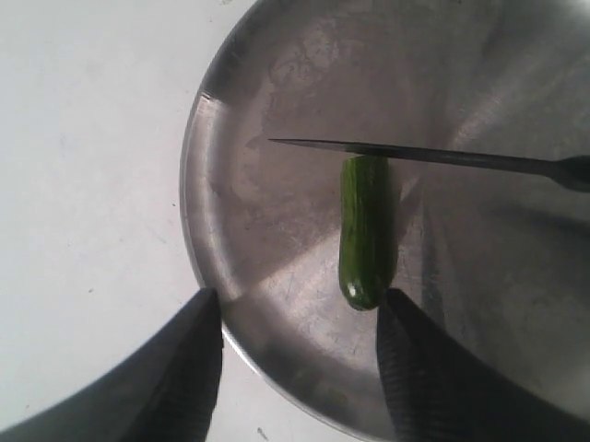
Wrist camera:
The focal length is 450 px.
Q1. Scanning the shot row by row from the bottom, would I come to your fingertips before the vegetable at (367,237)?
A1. yes

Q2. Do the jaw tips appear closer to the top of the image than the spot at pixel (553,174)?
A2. no

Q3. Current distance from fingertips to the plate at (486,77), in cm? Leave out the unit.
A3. 17.4

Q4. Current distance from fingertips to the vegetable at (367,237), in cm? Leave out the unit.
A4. 9.8

